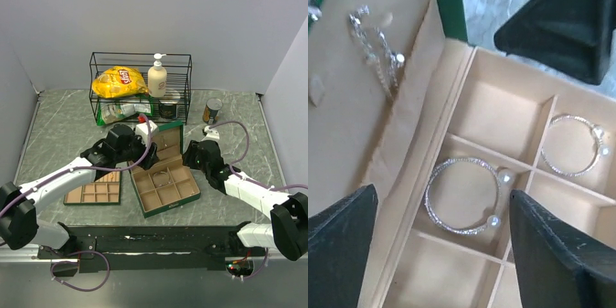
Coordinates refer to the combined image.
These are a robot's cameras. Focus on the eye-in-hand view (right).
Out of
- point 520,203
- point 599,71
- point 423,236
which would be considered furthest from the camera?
point 423,236

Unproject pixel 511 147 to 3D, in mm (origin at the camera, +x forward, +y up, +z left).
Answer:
(329, 6, -45)

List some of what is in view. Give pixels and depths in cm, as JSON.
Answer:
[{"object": "box", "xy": [440, 298], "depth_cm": 30.0}, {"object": "lid", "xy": [329, 114], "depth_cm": 15.9}]

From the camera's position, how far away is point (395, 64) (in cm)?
20.8

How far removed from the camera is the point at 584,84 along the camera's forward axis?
0.357 meters

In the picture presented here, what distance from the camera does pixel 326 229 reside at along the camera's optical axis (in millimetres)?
97

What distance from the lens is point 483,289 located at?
30.3 cm

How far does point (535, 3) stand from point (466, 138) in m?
0.142

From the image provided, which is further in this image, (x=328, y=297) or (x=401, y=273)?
(x=401, y=273)

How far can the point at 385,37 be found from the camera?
0.617 ft

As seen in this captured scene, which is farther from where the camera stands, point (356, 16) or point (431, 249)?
point (431, 249)

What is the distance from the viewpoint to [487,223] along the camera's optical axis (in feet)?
0.996

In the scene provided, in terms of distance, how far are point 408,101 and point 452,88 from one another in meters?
0.053

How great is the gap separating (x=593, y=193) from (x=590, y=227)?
0.134ft

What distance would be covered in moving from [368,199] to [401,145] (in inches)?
4.00

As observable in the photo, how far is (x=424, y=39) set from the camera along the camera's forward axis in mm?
235

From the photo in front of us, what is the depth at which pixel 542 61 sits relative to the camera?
0.225m

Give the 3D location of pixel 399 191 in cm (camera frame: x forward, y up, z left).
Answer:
(25.5, -2.7, 4.4)
